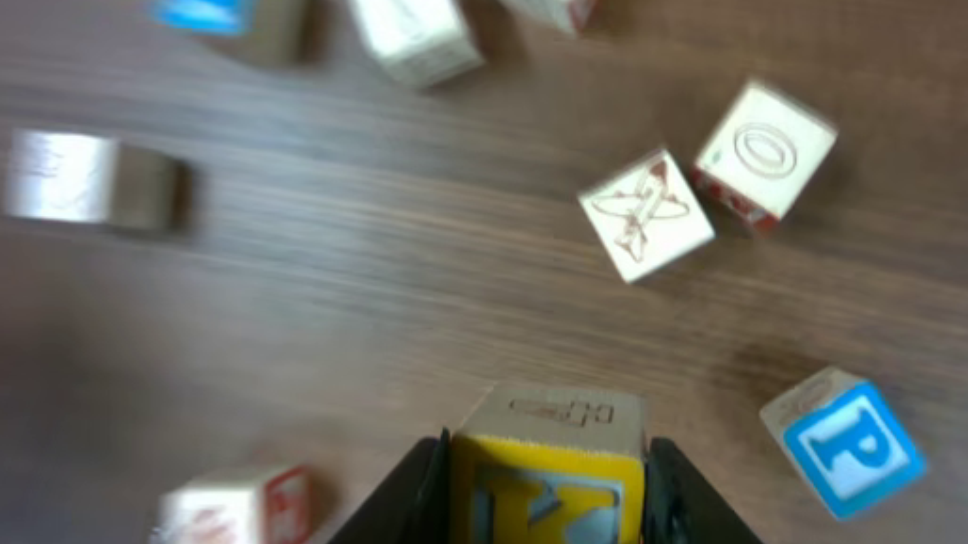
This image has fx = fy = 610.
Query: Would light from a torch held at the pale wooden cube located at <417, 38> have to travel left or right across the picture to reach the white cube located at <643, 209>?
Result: right
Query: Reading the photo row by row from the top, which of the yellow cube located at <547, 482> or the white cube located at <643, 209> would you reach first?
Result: the white cube
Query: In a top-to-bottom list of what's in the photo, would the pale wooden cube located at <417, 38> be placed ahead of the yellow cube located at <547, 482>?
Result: yes
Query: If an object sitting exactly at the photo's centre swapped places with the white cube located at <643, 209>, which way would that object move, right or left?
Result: right
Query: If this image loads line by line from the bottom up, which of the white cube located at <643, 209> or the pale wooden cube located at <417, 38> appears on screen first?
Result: the white cube
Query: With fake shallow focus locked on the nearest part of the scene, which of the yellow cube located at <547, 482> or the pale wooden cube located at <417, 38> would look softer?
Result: the pale wooden cube
